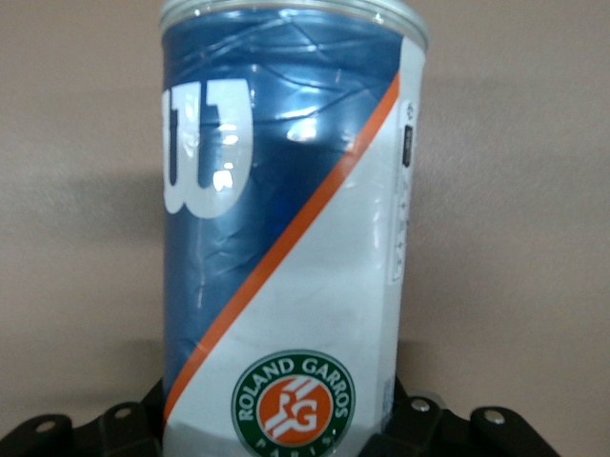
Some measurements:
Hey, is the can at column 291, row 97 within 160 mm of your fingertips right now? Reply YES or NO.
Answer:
YES.
